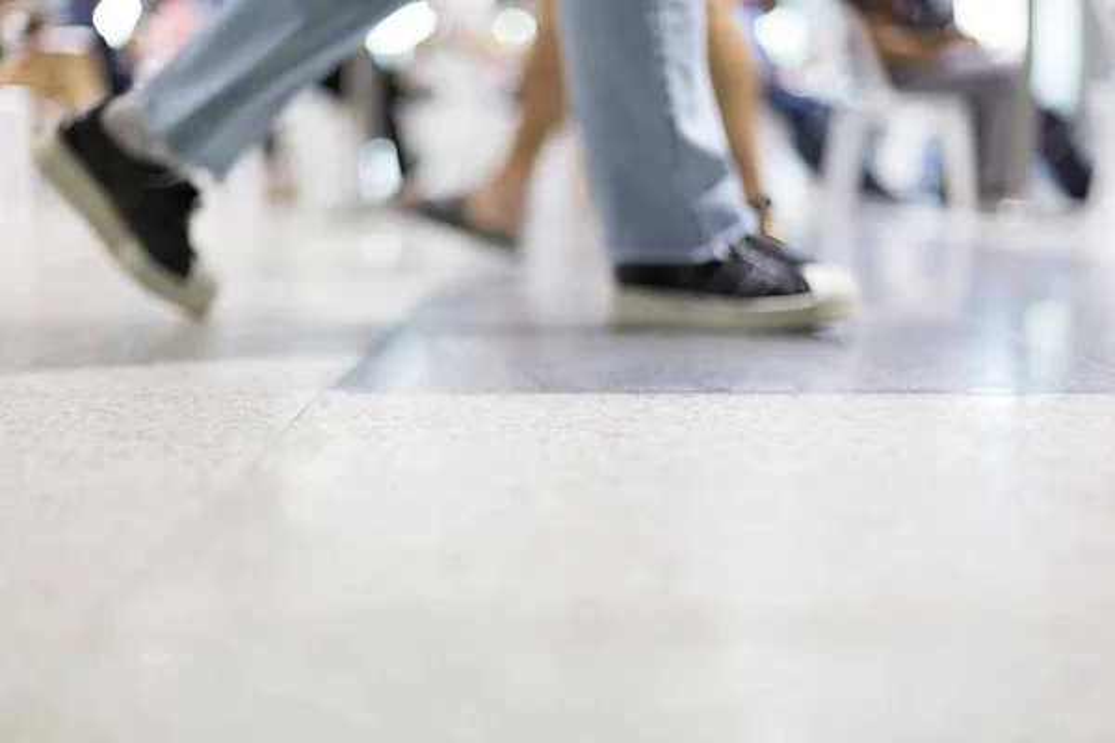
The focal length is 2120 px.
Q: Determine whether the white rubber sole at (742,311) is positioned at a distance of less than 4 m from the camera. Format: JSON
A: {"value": true}
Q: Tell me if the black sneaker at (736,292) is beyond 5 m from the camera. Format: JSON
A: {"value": false}
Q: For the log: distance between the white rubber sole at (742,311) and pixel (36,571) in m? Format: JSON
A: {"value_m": 1.09}
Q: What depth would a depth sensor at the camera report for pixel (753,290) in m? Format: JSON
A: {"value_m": 2.40}
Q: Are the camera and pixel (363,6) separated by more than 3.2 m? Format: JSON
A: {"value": false}
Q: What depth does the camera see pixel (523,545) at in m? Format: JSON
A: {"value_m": 1.54}
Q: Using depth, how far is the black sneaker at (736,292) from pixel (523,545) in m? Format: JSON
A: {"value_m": 0.92}
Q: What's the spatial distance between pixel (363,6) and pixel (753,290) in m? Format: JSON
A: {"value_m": 0.54}
